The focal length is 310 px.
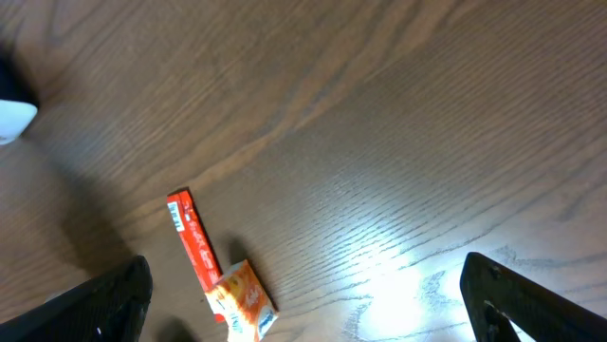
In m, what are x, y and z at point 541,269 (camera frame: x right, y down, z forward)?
(0.201, 0.083, 0.254)

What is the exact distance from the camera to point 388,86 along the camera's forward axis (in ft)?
0.840

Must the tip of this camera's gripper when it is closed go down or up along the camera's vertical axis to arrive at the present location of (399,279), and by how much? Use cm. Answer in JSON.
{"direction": "down", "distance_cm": 7.0}

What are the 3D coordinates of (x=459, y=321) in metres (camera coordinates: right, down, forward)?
(0.148, 0.141, 0.284)

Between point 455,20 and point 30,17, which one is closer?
point 455,20

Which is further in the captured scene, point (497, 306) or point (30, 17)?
point (30, 17)

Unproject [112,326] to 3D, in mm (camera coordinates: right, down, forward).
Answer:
(-50, 42, 81)

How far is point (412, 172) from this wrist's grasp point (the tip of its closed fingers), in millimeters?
200

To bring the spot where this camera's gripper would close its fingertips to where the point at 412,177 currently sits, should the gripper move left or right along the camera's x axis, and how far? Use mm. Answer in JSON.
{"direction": "right", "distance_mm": 97}

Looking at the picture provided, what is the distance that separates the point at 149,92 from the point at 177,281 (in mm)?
224

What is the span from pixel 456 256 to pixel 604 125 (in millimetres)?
145

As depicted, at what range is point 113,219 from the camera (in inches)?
15.02

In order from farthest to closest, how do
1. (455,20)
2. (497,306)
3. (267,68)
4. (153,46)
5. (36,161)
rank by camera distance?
1. (36,161)
2. (153,46)
3. (267,68)
4. (455,20)
5. (497,306)

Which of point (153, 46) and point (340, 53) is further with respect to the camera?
point (153, 46)

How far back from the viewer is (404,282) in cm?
29.1

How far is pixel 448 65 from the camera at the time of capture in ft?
0.788

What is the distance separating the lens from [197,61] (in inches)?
11.84

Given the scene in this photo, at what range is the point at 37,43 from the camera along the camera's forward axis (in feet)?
1.165

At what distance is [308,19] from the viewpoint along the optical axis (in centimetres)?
26.2

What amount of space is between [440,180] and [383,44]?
0.123 m

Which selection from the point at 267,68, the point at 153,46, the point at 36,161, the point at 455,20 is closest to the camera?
the point at 455,20

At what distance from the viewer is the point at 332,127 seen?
27.7 centimetres

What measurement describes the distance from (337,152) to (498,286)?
0.210 m

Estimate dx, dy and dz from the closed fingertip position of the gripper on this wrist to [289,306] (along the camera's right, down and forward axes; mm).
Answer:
(-12, 114, 240)

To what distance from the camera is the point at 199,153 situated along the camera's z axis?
12.73 inches

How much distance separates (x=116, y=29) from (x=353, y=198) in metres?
0.300

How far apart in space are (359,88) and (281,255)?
0.184 meters
